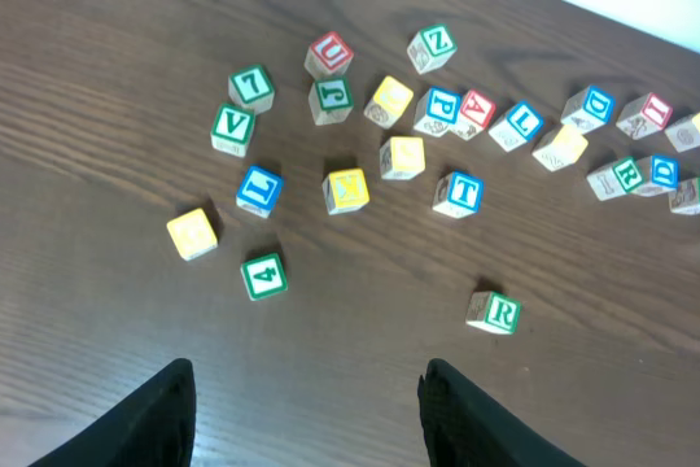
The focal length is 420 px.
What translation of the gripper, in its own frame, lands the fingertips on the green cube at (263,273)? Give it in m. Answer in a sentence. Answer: The fingertips will meet the green cube at (263,273) after a gripper-frame move of 0.032 meters left, 0.102 meters down and 0.215 meters forward.
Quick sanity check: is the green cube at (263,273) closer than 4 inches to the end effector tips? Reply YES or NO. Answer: NO.
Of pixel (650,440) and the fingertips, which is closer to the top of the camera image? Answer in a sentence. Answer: The fingertips are nearer the top of the camera image than pixel (650,440).
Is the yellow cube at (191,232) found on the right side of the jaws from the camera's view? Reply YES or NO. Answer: NO.
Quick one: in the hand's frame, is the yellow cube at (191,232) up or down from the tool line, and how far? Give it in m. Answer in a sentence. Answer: In the tool frame, the vertical correction needed to align with the yellow cube at (191,232) is 0.072 meters down.
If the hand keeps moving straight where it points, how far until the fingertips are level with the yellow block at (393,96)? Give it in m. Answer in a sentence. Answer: Along where the gripper points, the separation between its tips and the yellow block at (393,96) is 0.323 meters.
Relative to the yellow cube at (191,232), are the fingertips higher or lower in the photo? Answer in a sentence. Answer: The fingertips are lower in the photo.
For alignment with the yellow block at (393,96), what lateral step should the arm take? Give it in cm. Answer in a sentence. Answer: Seen from the wrist camera, the yellow block at (393,96) is offset from the fingertips by 7.9 centimeters right.
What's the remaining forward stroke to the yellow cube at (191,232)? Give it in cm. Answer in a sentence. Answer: Counting only the direction the gripper points, the yellow cube at (191,232) is ahead of the jaw tips by 22.5 centimeters.
